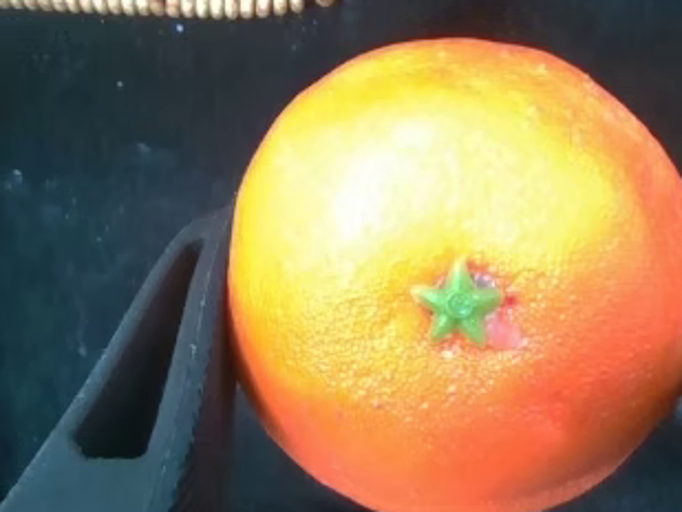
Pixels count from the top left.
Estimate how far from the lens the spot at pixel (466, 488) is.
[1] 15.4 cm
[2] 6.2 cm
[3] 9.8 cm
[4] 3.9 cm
3
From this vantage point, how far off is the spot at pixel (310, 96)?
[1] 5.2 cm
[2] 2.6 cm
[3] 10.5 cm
3
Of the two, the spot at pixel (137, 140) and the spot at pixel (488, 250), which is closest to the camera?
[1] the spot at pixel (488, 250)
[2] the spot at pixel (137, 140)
1
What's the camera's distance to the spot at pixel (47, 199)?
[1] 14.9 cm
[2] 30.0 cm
1
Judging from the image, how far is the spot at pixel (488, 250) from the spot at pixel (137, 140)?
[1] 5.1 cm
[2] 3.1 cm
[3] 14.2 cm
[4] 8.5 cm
4
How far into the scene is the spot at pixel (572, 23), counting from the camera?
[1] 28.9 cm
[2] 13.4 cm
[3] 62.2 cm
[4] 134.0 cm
2
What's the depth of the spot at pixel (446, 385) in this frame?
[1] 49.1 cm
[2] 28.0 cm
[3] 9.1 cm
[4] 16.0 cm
3
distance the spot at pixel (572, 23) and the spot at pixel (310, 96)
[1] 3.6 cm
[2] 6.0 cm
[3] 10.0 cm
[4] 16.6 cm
2
